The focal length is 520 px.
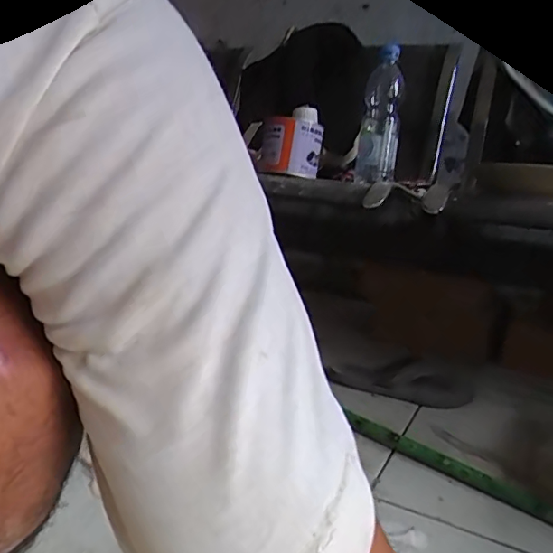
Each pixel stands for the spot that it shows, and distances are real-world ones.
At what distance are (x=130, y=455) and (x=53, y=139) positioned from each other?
101mm

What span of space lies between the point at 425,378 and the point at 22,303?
0.872m

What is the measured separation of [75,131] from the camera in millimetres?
151

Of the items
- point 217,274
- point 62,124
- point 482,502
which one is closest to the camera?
point 62,124

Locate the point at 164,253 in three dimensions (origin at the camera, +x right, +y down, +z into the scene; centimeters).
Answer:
(-3.5, -0.7, 16.2)

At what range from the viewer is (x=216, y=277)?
17.1 centimetres

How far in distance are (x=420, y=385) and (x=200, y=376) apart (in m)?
0.853

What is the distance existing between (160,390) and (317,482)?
0.061 m

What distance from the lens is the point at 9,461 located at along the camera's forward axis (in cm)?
17.5

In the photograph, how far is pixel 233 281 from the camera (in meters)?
0.174

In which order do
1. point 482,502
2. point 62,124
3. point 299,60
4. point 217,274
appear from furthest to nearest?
1. point 299,60
2. point 482,502
3. point 217,274
4. point 62,124

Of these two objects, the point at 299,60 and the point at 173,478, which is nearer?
the point at 173,478

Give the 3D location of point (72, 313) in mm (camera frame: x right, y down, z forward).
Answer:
(-65, 12, 166)

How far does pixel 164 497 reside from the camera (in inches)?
6.43

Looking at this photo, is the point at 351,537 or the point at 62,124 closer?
the point at 62,124

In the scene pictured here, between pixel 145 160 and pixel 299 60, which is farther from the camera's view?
pixel 299 60

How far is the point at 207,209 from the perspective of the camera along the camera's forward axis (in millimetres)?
167

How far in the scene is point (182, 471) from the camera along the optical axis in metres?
0.162

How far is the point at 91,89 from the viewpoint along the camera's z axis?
153 millimetres

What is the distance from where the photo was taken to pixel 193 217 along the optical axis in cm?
16.5

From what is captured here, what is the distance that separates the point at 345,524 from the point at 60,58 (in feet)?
0.567

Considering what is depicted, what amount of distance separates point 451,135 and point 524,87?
1.097ft

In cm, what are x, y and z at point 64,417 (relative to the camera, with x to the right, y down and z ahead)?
(-7.9, 5.3, 19.4)
